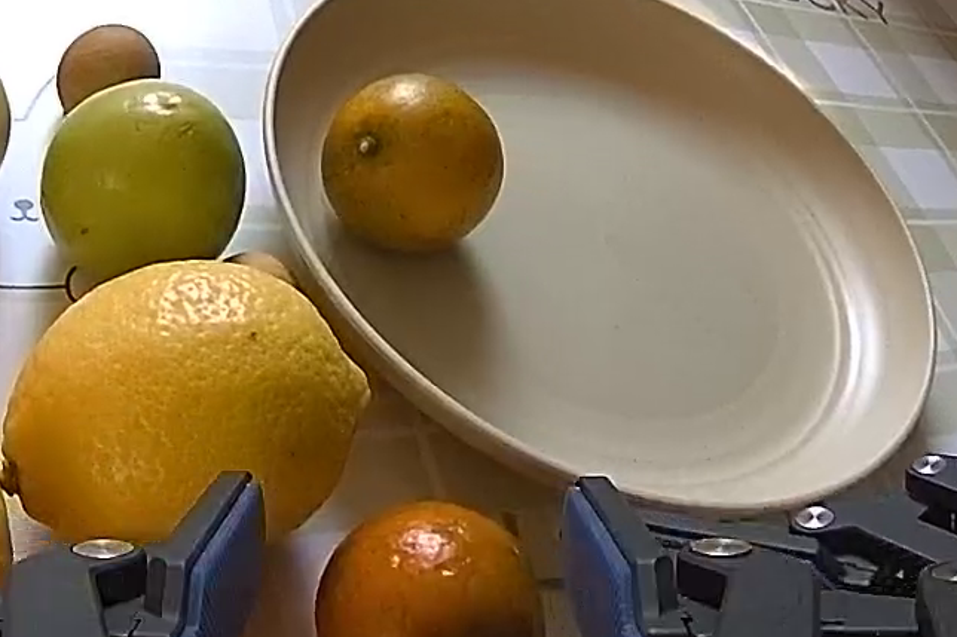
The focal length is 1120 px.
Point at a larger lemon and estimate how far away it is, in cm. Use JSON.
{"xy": [180, 394], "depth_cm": 17.4}
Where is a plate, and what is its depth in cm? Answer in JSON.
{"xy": [804, 364], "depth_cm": 28.5}
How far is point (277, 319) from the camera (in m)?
0.186
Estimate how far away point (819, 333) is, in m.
0.295
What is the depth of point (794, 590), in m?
0.094
